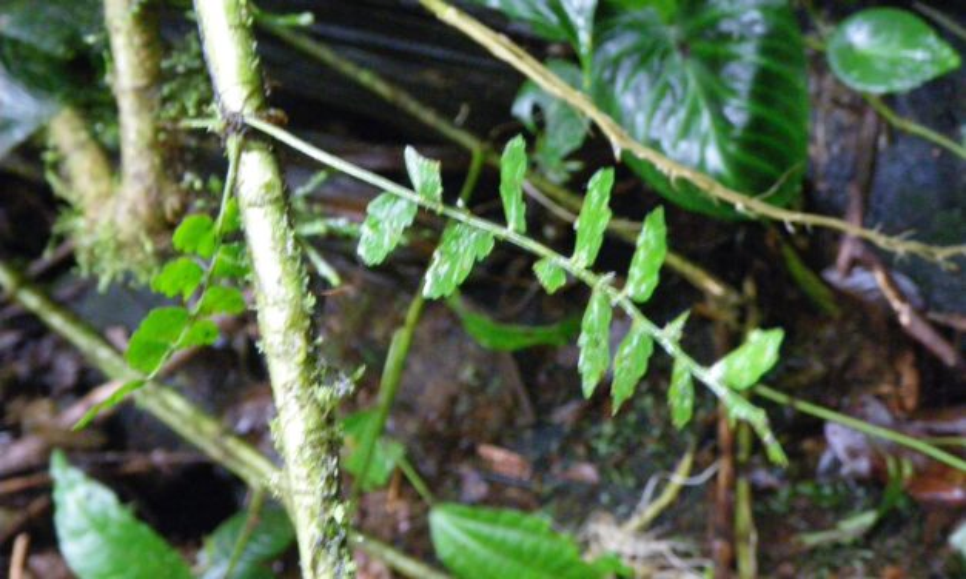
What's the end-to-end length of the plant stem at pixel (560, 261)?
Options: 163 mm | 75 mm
163 mm

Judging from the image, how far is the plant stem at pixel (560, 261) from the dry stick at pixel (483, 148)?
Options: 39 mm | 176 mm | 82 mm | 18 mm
176 mm

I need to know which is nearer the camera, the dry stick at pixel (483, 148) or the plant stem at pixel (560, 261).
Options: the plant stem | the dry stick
the plant stem

